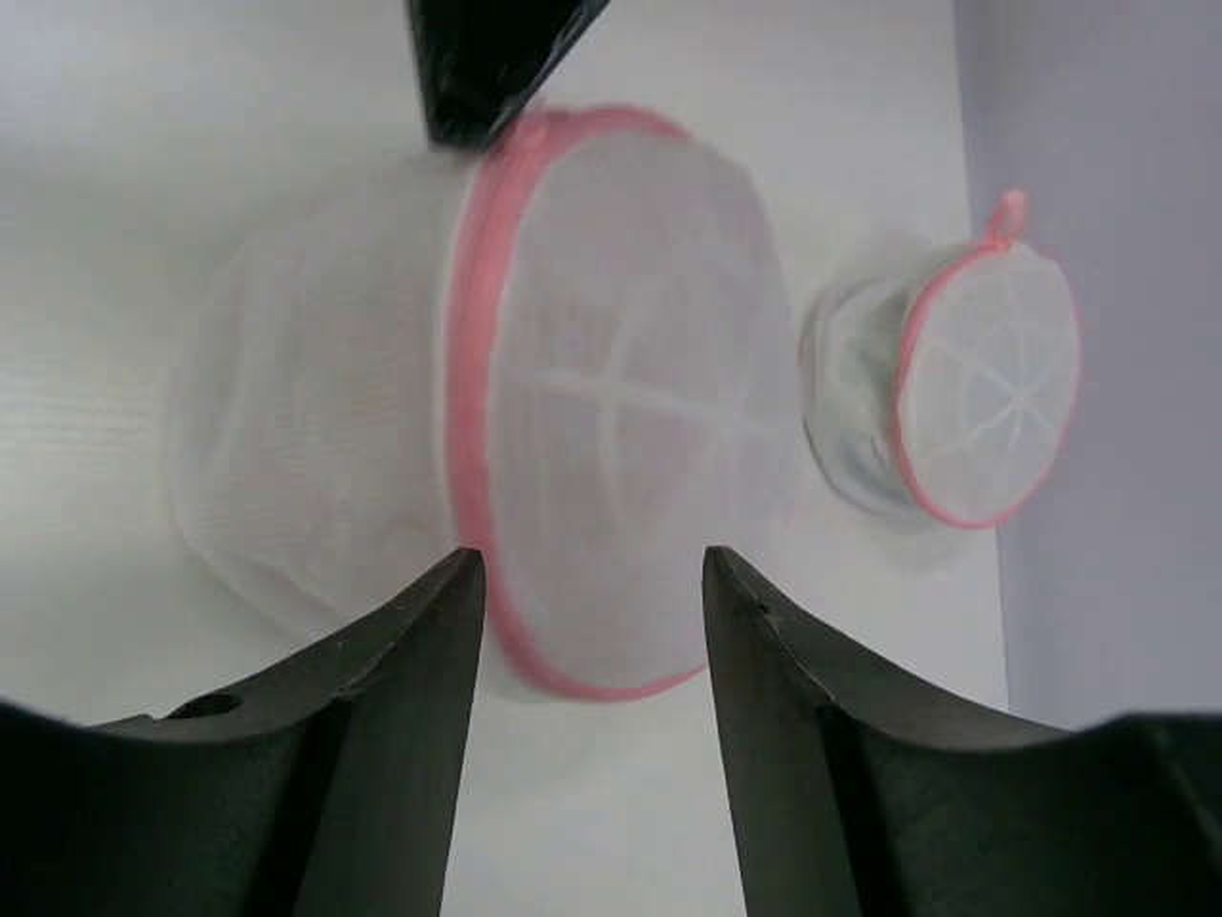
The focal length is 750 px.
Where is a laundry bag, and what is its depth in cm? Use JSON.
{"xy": [940, 358], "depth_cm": 41.3}
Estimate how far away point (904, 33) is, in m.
0.544
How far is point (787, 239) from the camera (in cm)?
45.4
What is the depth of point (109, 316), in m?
0.252
